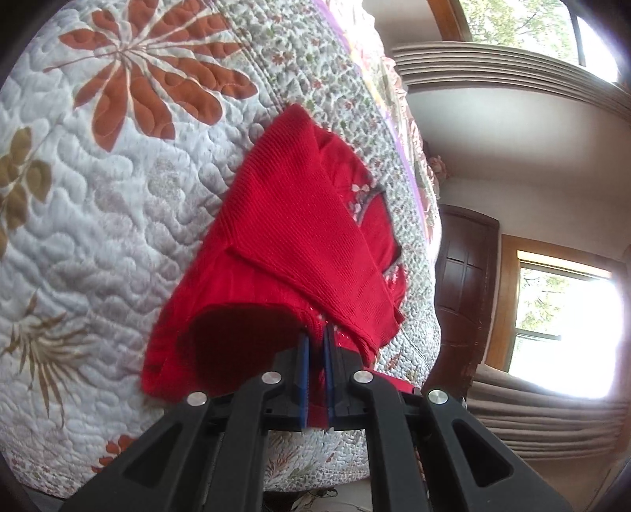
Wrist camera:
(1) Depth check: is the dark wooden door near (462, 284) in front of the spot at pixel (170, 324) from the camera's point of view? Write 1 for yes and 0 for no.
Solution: 0
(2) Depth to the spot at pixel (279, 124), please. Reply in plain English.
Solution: Maybe 20.4 cm.
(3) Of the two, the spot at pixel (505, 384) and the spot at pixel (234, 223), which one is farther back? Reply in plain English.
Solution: The spot at pixel (505, 384) is further.
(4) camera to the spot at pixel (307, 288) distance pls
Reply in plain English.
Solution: Approximately 27.7 cm.
